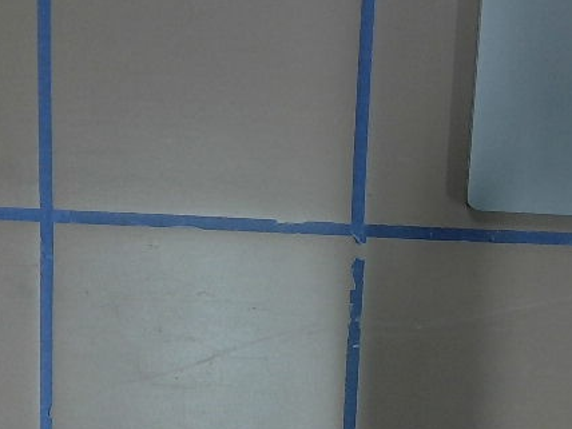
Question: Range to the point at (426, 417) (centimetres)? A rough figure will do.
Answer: 47 cm

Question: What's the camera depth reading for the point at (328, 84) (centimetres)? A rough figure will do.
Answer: 47 cm

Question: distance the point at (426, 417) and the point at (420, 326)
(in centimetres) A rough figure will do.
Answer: 7 cm

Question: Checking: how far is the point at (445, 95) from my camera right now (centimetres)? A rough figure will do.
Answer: 46 cm

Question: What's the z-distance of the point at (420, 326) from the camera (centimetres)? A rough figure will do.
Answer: 47 cm

